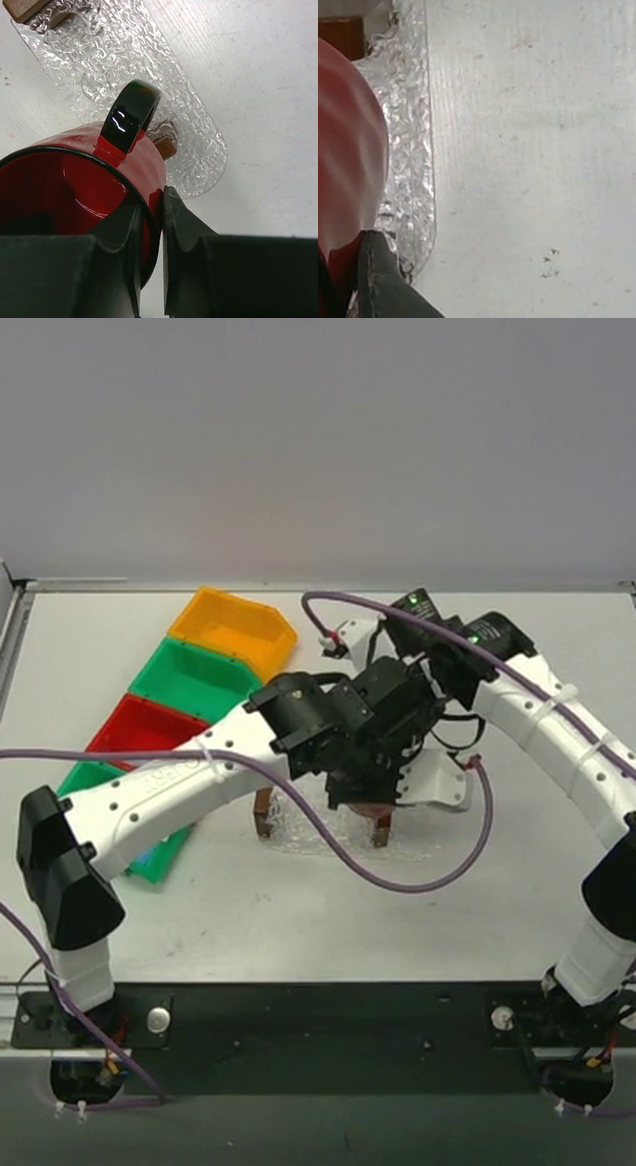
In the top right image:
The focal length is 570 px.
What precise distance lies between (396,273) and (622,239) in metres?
0.27

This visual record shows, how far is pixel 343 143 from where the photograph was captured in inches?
5.53

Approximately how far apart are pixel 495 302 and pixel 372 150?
24.5 centimetres

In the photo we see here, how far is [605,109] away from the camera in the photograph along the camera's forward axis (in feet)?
1.07

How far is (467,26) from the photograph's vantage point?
30.9 centimetres

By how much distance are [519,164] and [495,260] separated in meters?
0.07

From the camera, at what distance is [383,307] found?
0.09 metres

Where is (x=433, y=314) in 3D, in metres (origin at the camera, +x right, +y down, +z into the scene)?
(-0.007, 0.024, 0.088)

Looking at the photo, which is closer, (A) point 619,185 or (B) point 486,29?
(B) point 486,29

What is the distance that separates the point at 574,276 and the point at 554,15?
0.529 feet

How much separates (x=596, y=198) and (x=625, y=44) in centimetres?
8.9

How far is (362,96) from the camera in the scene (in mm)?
165

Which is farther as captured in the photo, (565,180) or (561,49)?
(565,180)

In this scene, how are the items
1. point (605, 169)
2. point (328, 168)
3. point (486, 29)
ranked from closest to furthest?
point (328, 168) → point (486, 29) → point (605, 169)

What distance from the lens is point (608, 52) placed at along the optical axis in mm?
313

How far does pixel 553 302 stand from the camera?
1.243ft

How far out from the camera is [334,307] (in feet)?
0.40

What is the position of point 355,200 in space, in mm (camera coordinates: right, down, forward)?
(-30, 10, 137)

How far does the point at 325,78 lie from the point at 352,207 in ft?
0.13

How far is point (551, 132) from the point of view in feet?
1.09

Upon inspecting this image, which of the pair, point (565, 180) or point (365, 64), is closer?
point (365, 64)

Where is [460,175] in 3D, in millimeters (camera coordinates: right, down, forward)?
(-11, 10, 345)

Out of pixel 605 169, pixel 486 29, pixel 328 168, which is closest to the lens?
pixel 328 168
